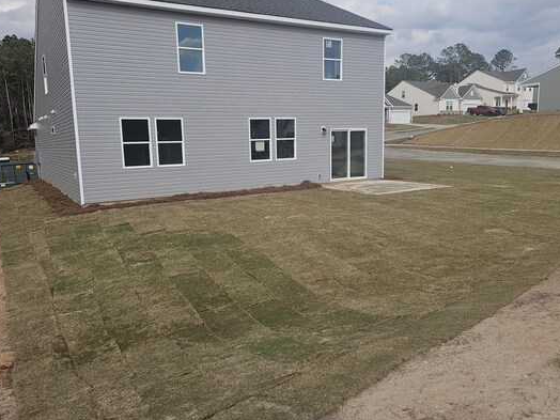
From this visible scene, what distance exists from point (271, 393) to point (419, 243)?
5353mm

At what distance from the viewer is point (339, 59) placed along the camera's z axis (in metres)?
15.4

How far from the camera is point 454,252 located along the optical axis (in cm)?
755

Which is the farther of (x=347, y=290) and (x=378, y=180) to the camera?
(x=378, y=180)

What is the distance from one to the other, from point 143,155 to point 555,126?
3309 centimetres

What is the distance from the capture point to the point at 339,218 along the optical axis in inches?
388

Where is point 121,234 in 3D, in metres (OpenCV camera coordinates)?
(-3.27, 0.51, 8.66)

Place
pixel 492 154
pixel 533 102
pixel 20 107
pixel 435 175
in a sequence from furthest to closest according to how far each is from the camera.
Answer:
pixel 533 102, pixel 20 107, pixel 492 154, pixel 435 175

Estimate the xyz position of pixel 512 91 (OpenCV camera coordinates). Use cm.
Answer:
(3913, -2005, 7385)

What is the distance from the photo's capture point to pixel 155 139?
12194mm

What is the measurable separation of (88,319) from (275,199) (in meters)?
7.60

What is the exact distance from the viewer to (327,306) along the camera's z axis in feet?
18.5

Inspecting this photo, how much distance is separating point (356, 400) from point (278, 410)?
1.94 ft

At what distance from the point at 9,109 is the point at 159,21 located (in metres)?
39.6

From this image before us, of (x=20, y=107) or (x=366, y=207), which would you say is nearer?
(x=366, y=207)

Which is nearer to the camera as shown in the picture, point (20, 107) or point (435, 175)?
point (435, 175)

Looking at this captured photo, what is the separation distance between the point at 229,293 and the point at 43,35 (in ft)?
46.2

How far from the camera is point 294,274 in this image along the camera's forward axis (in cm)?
666

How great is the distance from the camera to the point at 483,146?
3477 cm

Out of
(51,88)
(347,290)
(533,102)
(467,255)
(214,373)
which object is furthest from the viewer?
(533,102)

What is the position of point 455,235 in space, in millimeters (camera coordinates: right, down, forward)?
(3401, 494, 8504)

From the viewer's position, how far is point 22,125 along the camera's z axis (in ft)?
144

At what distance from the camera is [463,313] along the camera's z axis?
4.92m
